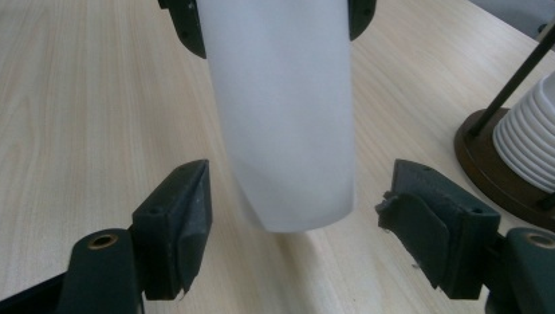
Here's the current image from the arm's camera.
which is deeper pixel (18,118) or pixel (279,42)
That would be pixel (18,118).
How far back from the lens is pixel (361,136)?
About 22.5 cm.
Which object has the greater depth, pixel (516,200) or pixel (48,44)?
My answer is pixel (48,44).
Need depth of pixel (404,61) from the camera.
That's 29.6 cm.
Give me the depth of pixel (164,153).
Around 19.9 cm.
